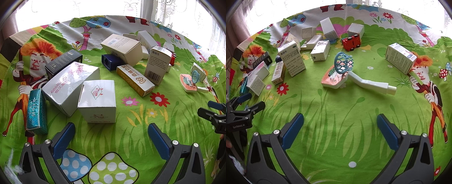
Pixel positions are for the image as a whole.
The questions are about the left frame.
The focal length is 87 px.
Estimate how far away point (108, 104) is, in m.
0.086
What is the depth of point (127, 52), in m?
0.154
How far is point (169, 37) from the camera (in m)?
0.271
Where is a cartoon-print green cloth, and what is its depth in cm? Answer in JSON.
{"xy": [134, 134], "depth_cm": 10.6}
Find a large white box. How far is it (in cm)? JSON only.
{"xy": [69, 84], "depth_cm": 11.5}
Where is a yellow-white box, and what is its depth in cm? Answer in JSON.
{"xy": [134, 79], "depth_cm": 14.8}
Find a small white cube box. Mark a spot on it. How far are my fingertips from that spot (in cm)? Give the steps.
Where the fingertips would meet: at (111, 120), depth: about 13.1 cm
Small white cube box: at (98, 99), depth: about 8.9 cm
Forward = object depth - fingertip depth = 8.9 - 13.1 = -4.2 cm
Right of the fingertips: about -1.3 cm
Down from the fingertips: about -3.3 cm
Total distance = sqrt(forward^2 + right^2 + down^2) = sqrt((-4.2)^2 + (-1.3)^2 + (-3.3)^2) = 5.5 cm
